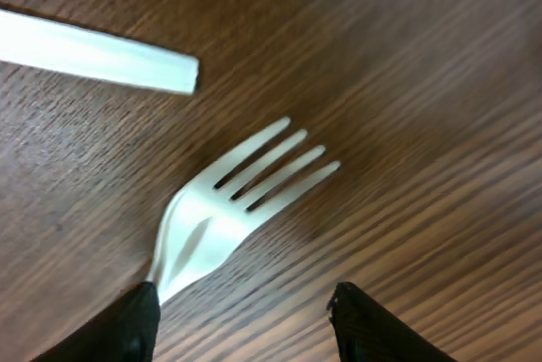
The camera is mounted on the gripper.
aligned with the white fork at (x=230, y=212) within 8 mm? True or false?
=> false
